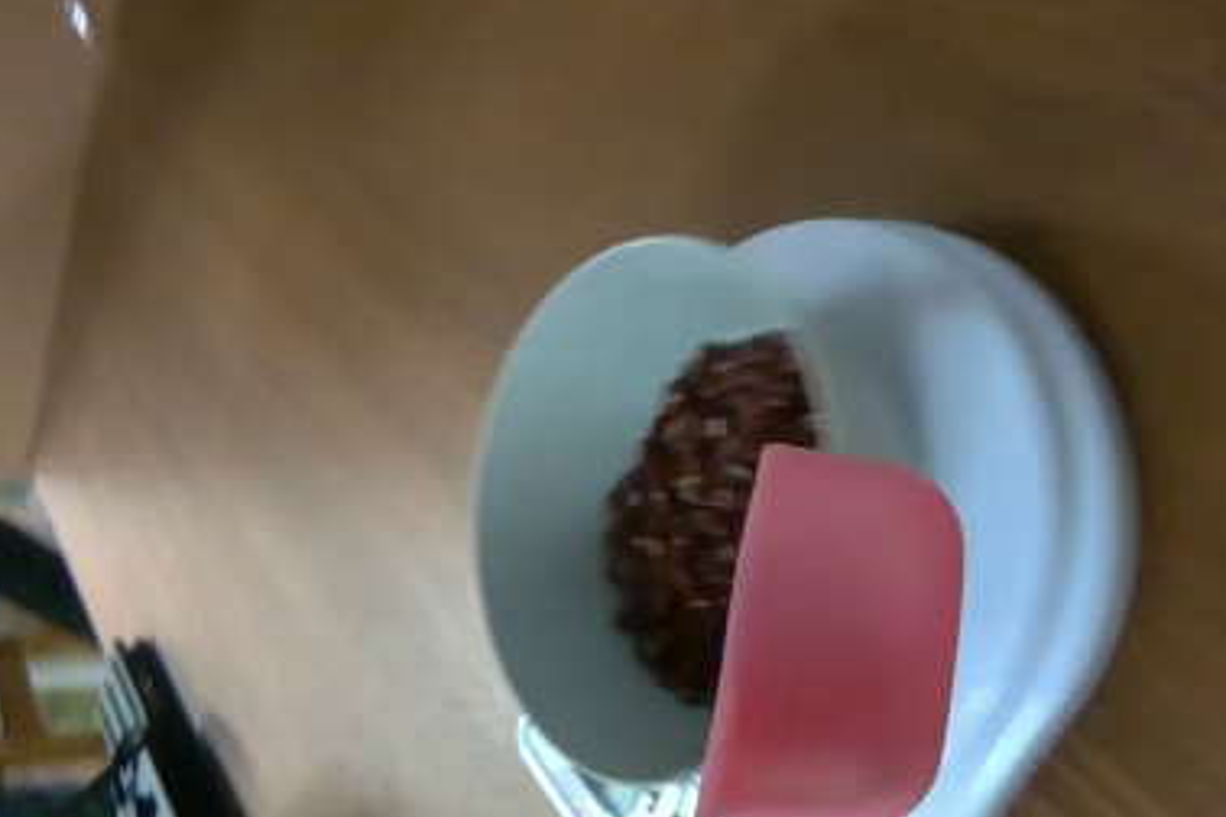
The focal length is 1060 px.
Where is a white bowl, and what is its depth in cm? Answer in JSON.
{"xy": [666, 296], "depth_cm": 25.4}
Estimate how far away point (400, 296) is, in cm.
48.1
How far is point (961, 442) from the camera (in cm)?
22.5
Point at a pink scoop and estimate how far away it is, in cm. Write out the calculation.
Pixel: (831, 711)
Edge pixels: (728, 635), (952, 671)
Span in pixels = sqrt((952 - 728)**2 + (671 - 635)**2) = 227 px
Physical span ~ 2.7 cm
Depth = focal length * physical span / span in pixels = 1060 * 2.7 / 227 = 12.6 cm
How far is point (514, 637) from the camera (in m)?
0.267
